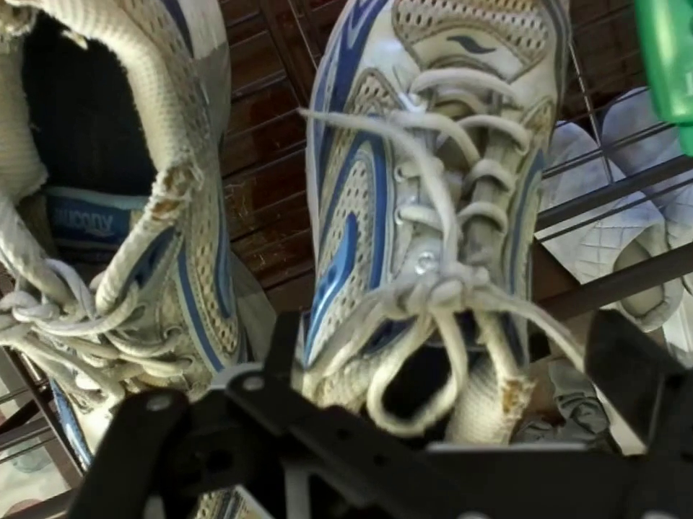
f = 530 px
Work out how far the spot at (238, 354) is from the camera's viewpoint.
21.6 cm
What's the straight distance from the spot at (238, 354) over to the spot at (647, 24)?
24.0 cm
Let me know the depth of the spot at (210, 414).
11.1 cm
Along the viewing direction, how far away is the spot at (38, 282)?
17.3 cm
